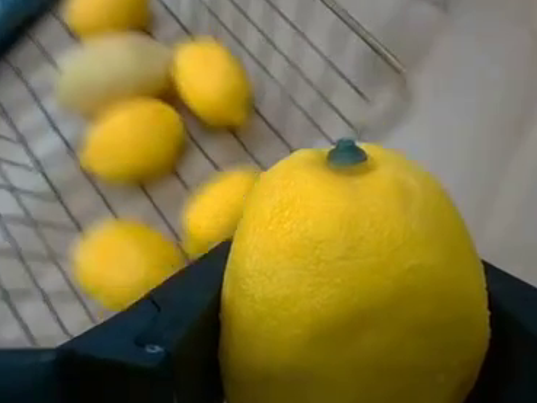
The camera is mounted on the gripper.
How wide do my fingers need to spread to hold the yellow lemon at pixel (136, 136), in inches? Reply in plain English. From the image, the width of the yellow lemon at pixel (136, 136) is estimated at 2.6 in.
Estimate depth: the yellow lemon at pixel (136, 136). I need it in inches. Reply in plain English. The estimated depth of the yellow lemon at pixel (136, 136) from the camera is 11.8 in.
